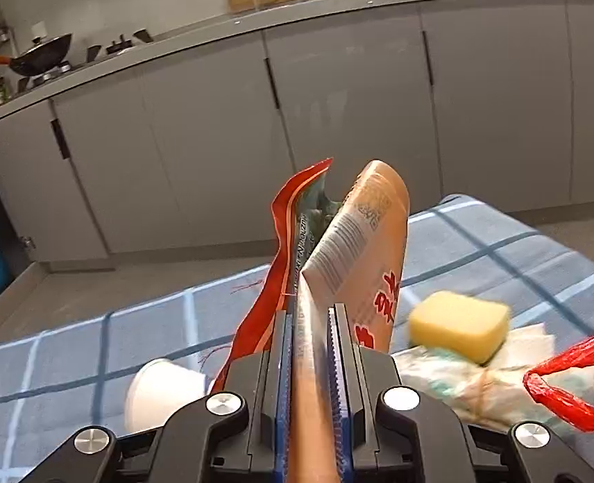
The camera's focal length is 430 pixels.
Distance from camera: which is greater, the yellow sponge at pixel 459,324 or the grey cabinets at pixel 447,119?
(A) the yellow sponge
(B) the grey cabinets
(B)
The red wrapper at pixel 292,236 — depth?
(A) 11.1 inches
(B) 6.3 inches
(B)
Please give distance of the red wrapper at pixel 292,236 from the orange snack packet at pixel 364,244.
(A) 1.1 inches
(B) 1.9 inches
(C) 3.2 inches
(A)
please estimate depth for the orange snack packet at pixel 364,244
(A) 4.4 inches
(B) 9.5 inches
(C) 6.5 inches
(C)
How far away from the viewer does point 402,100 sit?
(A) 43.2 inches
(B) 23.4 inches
(A)
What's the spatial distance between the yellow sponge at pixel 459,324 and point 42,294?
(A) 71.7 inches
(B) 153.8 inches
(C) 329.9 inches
(A)
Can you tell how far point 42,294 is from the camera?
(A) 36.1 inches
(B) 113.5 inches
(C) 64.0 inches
(C)
